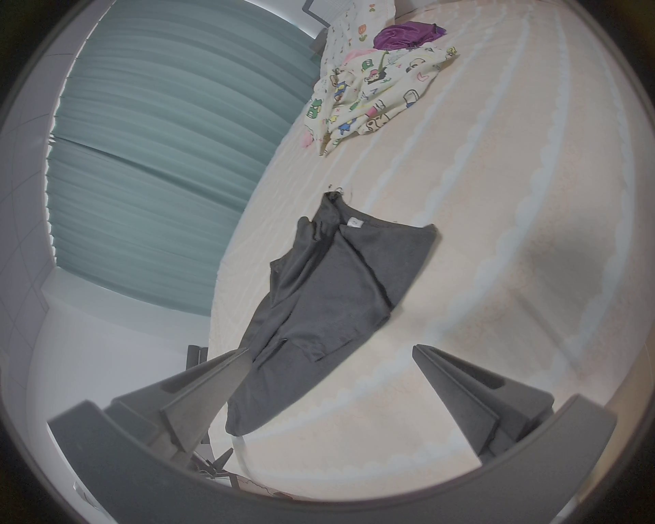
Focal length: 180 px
- Work out which of the spot at pixel (365, 315) and the spot at pixel (221, 162) is closer to the camera. Tell me briefly.
- Should be the spot at pixel (365, 315).
- In the actual world, the spot at pixel (267, 260) is how far from the spot at pixel (365, 315)? Tell me briefly.
- Around 338 mm, point to point.
- What is the depth value of the spot at pixel (480, 213)? Tell me briefly.
- Roughly 110 mm.
- Which sits further from the lens, the spot at pixel (269, 102) or the spot at pixel (382, 394)? Tell me briefly.
- The spot at pixel (269, 102) is more distant.
- How far would I have to move to get from the spot at pixel (382, 394) to the spot at pixel (318, 288) in a straight line? Tell me briefly.
- I get 137 mm.
- Pick the farther one: the spot at pixel (267, 260) or the spot at pixel (318, 288). Tell me briefly.
- The farther one is the spot at pixel (267, 260).
